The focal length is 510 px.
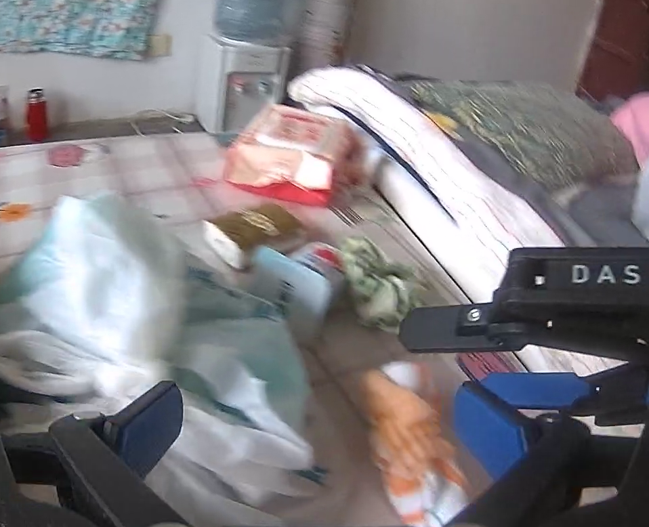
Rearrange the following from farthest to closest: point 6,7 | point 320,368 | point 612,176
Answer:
point 6,7, point 612,176, point 320,368

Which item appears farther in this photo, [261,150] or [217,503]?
[261,150]

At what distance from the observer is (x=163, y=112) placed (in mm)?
1781

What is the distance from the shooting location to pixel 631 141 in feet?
2.447

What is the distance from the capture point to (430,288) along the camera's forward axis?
0.426 meters

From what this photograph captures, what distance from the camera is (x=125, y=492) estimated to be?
6.9 cm

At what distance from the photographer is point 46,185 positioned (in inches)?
18.43

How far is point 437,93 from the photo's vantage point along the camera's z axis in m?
0.637

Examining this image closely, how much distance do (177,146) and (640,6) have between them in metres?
2.568

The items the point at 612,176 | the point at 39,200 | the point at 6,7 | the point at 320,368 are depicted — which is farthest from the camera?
the point at 6,7

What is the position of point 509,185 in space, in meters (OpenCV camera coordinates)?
(0.185, -0.079, 0.478)

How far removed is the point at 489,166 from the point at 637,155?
1.410ft

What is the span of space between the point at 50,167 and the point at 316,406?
40.5cm

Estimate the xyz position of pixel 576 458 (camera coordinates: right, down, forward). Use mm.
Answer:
(47, 36, 81)

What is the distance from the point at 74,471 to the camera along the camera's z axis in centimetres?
7.4

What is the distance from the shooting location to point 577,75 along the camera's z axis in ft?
8.239

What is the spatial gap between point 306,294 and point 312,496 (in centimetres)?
13.8

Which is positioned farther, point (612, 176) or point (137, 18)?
point (137, 18)

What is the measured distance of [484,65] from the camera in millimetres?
2226

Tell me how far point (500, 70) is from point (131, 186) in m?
2.263

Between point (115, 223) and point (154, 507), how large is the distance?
21.7 centimetres

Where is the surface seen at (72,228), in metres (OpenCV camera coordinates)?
(-0.138, -0.020, 0.253)

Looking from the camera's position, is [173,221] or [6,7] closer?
[173,221]
